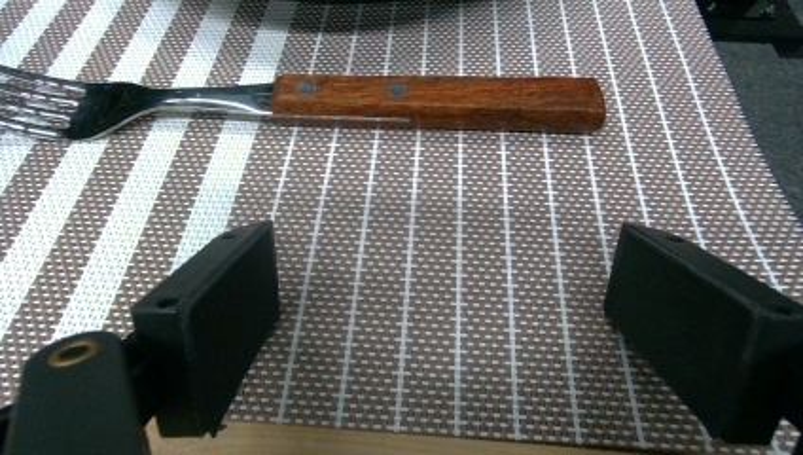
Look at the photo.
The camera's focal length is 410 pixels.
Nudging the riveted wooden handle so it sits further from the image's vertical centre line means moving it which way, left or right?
Right.
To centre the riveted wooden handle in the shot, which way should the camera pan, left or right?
Right.
